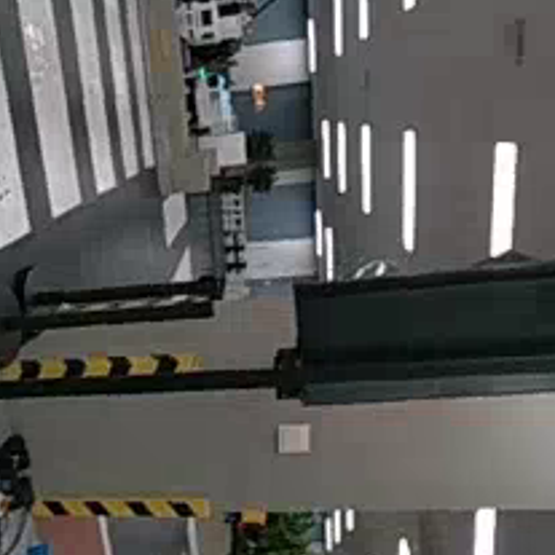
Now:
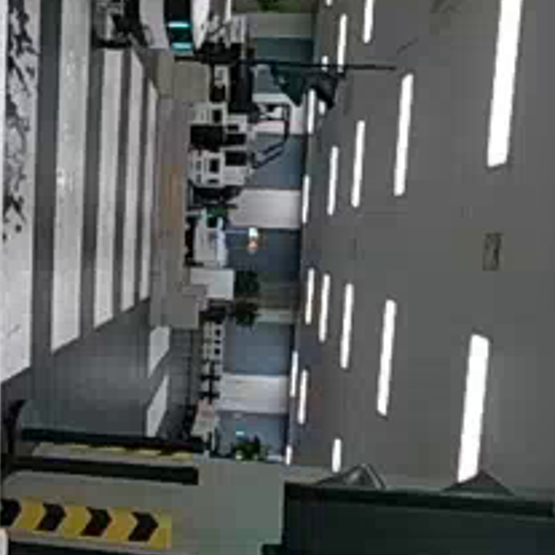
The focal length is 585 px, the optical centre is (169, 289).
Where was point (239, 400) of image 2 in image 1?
[267, 267]
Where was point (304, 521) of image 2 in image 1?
[316, 318]
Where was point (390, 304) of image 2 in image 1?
[409, 134]
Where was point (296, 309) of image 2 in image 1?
[314, 166]
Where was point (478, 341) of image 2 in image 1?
[504, 149]
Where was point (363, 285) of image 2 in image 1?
[378, 118]
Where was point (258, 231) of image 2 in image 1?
[264, 88]
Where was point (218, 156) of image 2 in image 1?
[209, 7]
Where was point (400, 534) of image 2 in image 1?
[421, 317]
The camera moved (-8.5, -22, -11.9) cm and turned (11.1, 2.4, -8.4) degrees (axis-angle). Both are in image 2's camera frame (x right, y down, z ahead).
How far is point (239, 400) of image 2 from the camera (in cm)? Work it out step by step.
In image 1: (267, 267)
Lens distortion: small
With the camera's turn undone = (267, 267) rotated by (-11.1, -2.4, 8.4) degrees = (237, 393)
Disparity in y = 393 − 400 = -7 px, too small to triangulate
Depth by eye ≈ 1235.8 cm
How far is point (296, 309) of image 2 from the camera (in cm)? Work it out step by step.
In image 1: (314, 166)
Lens distortion: small
With the camera's turn undone = (314, 166) rotated by (-11.1, -2.4, 8.4) degrees = (294, 301)
Disparity in y = 301 − 309 = -8 px, too small to triangulate
Depth by eye ≈ 1195.9 cm
